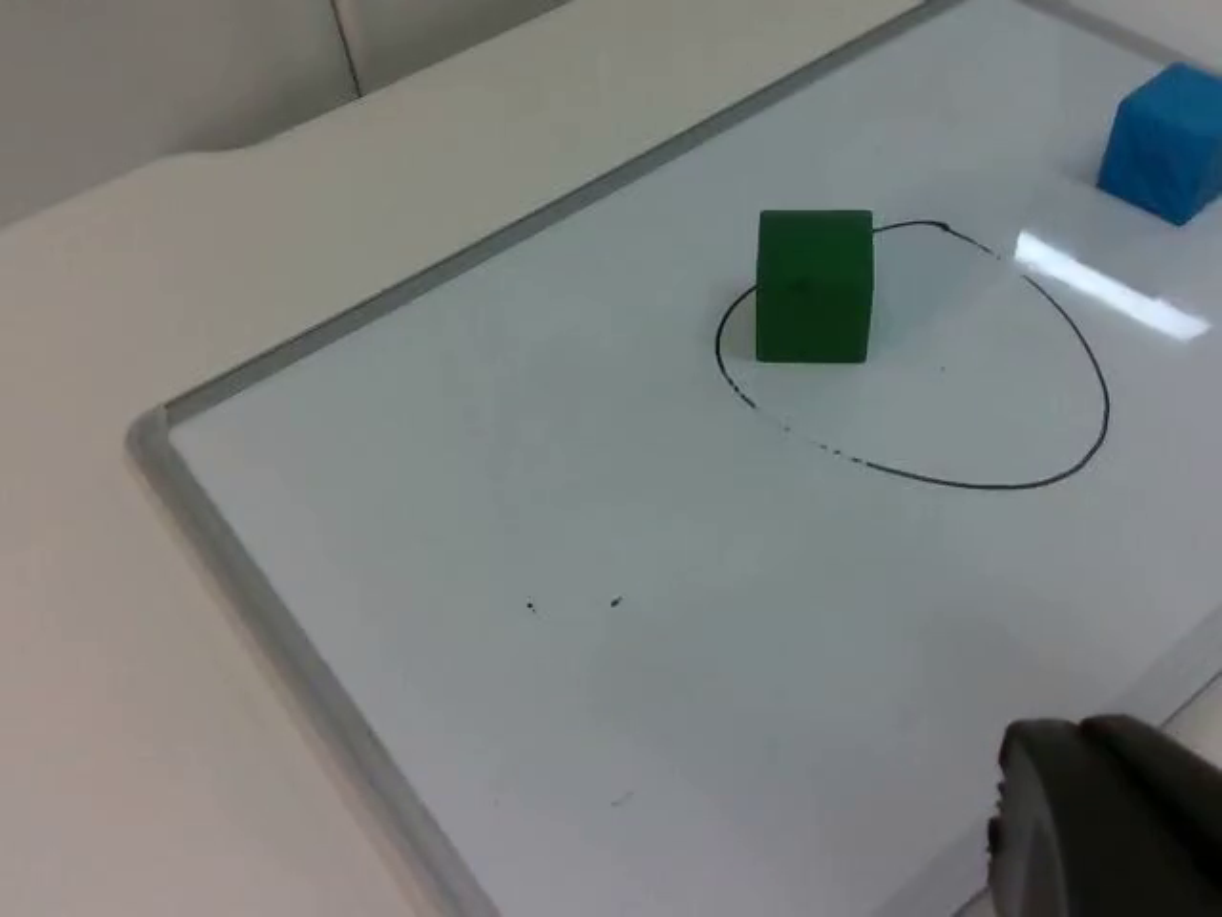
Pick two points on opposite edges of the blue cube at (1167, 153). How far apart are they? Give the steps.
Actual size ≈ 7.1 cm
Edge pixels: (1150, 212), (1193, 67)
Size in the image = √((1193 − 1150)² + (212 − 67)²) = 151 px
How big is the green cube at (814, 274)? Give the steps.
Actual size ≈ 6.8 cm
Edge pixels: (814, 211), (814, 363)
Size in the image = 363 − 211 = 152 px
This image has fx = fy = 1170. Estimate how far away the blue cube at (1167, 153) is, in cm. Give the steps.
Distance = focal length × actual size / size in the image = 1170 × 7.1 / 151 = 55.0 cm
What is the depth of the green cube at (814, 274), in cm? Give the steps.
Distance = focal length × actual size / size in the image = 1170 × 6.8 / 152 = 52.3 cm
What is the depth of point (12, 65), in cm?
62.7
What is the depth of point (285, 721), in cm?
43.9
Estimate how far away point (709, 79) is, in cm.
70.2
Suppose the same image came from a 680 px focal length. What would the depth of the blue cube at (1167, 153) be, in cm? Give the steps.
Distance = focal length × actual size / size in the image = 680 × 7.1 / 151 = 32.0 cm
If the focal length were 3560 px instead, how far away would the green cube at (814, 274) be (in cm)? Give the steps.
Distance = focal length × actual size / size in the image = 3560 × 6.8 / 152 = 159.3 cm
